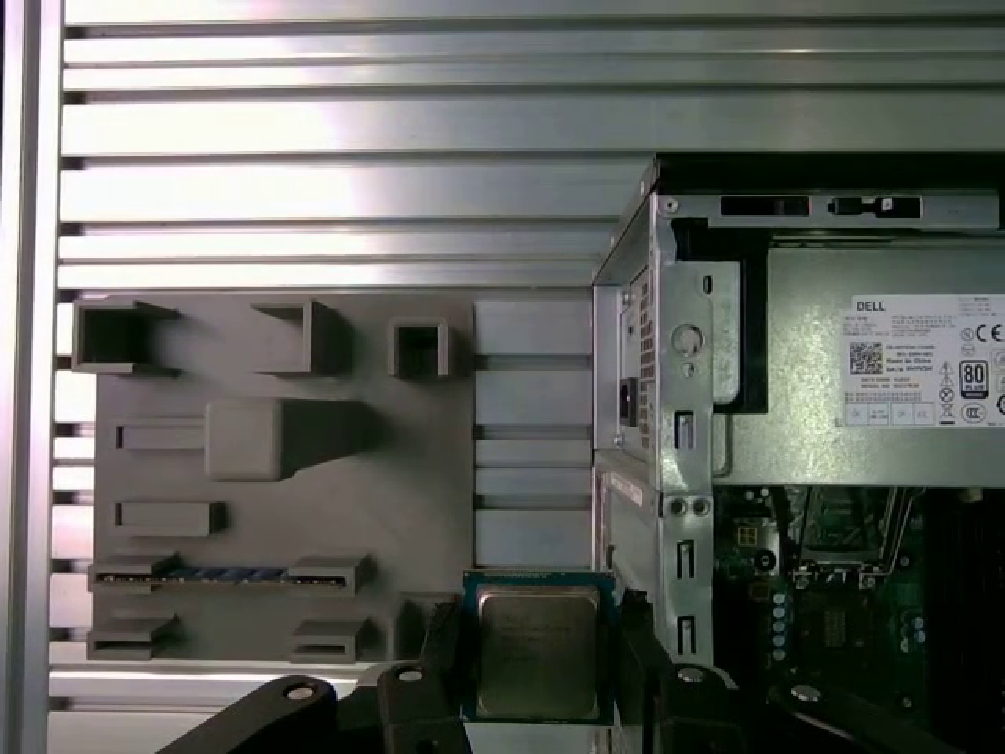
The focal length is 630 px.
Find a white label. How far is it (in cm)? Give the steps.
Location: (922, 357)
Endpoints: (923, 296), (923, 426)
Apparent size = 426 - 296 = 130 px
Real size ≈ 4.2 cm
Depth = focal length × real size / apparent size = 630 × 4.2 / 130 = 20.4 cm
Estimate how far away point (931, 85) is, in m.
0.356
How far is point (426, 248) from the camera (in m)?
0.363
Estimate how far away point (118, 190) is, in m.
0.371
